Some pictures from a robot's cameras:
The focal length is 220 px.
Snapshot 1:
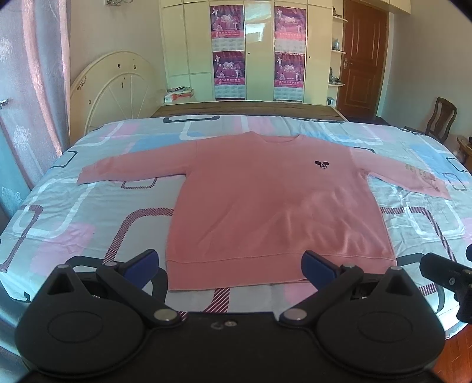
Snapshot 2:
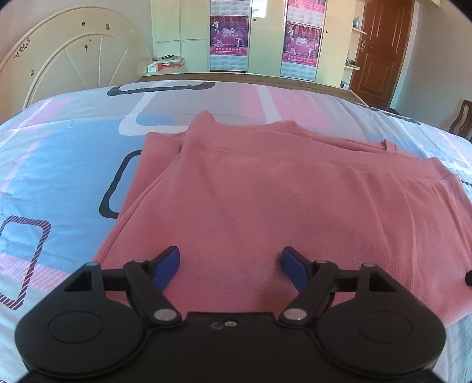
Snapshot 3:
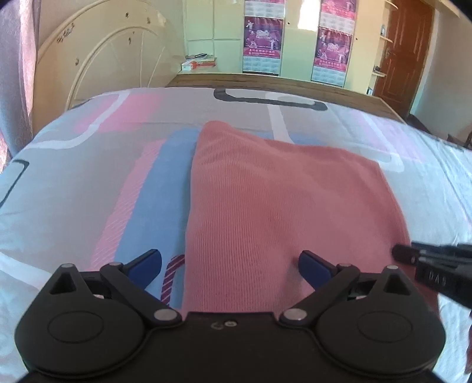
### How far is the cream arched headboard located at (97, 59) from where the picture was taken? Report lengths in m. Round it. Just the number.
0.7

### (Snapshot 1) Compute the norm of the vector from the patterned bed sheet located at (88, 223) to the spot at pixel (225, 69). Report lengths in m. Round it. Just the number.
2.5

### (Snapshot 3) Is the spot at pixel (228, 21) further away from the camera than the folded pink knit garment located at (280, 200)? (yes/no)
Yes.

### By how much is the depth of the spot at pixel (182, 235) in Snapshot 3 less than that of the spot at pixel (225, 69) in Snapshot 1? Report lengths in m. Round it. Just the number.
2.1

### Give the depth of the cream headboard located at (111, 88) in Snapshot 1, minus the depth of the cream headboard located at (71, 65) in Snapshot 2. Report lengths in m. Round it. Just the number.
0.5

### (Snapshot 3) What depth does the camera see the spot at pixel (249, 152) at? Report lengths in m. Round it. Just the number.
0.3

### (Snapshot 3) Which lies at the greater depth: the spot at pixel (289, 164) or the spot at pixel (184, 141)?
spot at pixel (184, 141)

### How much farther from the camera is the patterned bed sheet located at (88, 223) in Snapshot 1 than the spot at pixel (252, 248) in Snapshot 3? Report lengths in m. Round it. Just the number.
0.3

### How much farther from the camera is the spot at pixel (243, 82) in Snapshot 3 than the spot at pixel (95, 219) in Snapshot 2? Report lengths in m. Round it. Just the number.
1.4

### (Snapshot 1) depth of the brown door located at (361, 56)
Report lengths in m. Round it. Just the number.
2.3

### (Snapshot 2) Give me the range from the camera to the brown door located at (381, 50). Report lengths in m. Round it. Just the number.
1.9

